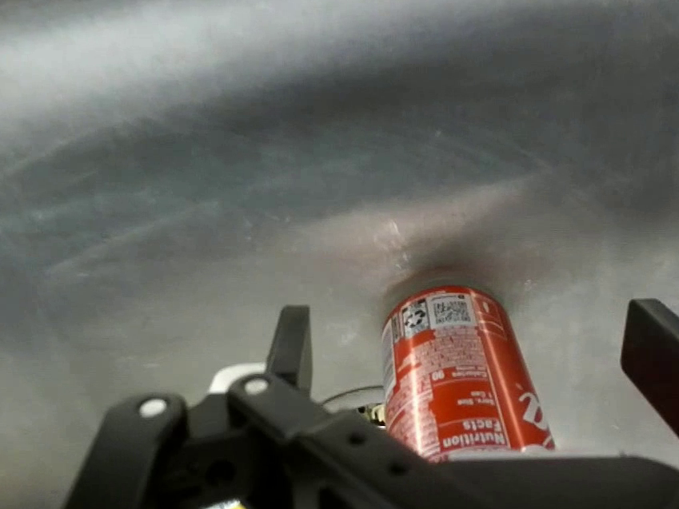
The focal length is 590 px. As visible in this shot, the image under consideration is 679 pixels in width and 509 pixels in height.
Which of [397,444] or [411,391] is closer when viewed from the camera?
[397,444]

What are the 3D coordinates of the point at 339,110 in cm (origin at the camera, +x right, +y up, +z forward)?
(0.0, 4.7, 19.1)

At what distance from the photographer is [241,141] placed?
196mm

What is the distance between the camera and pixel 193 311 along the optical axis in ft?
0.766

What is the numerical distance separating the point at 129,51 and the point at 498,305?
0.155 metres

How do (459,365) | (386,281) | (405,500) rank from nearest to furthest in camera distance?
(405,500), (459,365), (386,281)

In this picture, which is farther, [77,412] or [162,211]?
[77,412]

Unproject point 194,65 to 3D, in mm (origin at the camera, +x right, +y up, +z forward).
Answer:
(-44, 58, 182)

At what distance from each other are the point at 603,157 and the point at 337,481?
162mm

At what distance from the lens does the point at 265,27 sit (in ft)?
0.582

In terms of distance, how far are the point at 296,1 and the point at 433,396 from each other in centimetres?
12.6

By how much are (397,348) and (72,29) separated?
0.145 metres

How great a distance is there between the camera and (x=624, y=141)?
198 millimetres

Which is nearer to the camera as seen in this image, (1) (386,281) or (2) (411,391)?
(2) (411,391)

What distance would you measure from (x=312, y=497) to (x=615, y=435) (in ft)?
0.722

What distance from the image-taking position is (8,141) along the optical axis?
0.625ft

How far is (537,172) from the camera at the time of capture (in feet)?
0.674

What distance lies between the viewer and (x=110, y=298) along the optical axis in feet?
0.745

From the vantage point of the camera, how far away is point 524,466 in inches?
3.72

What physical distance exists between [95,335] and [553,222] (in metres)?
0.183

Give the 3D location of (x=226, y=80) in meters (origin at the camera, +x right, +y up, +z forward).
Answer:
(-0.035, 0.054, 0.184)

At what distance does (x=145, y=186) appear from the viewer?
0.666ft

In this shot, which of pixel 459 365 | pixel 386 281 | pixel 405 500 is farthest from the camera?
pixel 386 281
